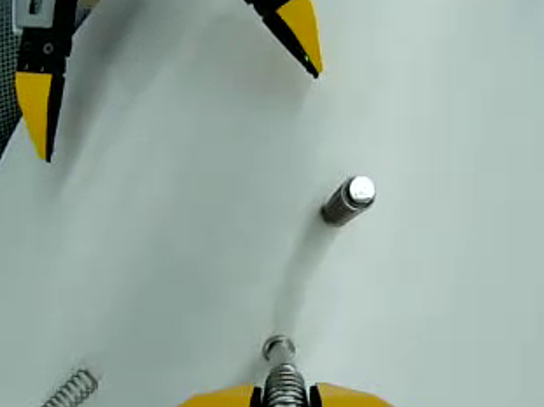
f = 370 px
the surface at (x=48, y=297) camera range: 19.4 cm.
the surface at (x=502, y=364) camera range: 19.4 cm.
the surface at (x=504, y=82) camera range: 23.4 cm.
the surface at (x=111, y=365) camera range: 18.8 cm.
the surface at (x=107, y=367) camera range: 18.8 cm.
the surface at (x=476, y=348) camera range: 19.6 cm.
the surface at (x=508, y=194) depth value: 21.6 cm.
